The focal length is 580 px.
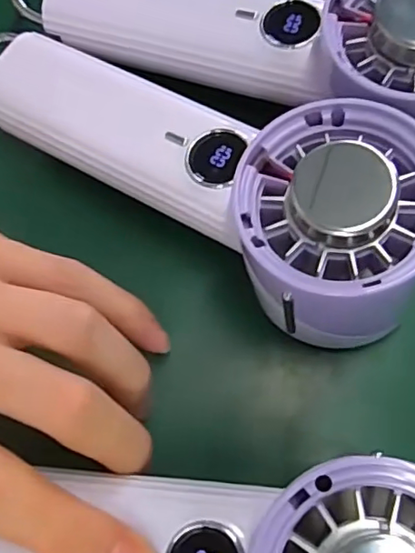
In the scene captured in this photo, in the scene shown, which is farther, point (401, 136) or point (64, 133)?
point (64, 133)

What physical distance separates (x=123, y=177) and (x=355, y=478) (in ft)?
0.412

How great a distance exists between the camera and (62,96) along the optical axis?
0.215 metres

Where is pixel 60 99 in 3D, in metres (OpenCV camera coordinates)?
(-0.054, -0.065, 0.215)

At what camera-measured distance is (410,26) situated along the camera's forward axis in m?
0.176

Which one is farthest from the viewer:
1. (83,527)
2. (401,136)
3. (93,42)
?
(93,42)

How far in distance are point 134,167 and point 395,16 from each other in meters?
0.097

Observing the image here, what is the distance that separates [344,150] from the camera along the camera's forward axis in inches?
6.61

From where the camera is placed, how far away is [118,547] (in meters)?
0.153

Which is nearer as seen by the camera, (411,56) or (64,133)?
(411,56)

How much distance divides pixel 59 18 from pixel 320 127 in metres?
0.122

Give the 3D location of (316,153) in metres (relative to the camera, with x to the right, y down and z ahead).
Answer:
(0.032, -0.037, 0.170)

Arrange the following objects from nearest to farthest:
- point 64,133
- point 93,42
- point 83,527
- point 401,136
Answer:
point 83,527 < point 401,136 < point 64,133 < point 93,42

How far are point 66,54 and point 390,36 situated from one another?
0.120m

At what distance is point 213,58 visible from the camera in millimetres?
214

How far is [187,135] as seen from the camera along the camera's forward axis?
19.8cm

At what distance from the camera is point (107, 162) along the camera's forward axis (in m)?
0.206

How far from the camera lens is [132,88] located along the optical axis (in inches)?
8.33

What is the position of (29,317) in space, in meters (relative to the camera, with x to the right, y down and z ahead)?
(-0.051, 0.012, 0.170)

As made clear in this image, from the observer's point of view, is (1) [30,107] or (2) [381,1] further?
(1) [30,107]

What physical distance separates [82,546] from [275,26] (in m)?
0.179

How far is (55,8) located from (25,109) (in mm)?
48

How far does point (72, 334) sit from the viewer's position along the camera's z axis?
0.169 meters
